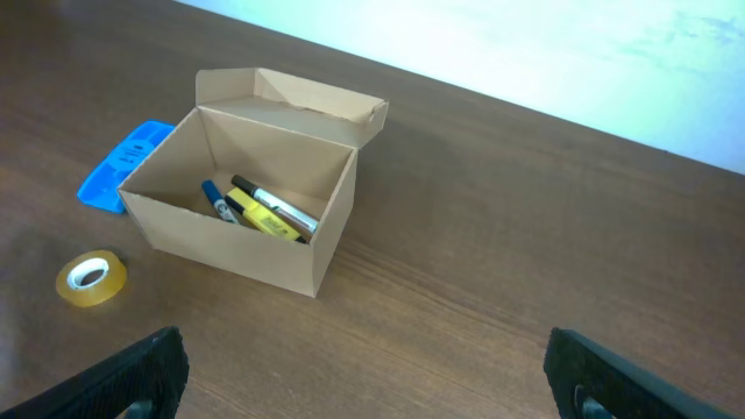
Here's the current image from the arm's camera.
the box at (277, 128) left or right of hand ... left
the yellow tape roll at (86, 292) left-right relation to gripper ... left
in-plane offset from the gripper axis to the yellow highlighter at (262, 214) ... 12.8 cm left / 12.1 cm down
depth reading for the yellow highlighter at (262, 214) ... 44.5 cm
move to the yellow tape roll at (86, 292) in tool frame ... 27.7 cm left / 15.5 cm down / 22.4 cm forward
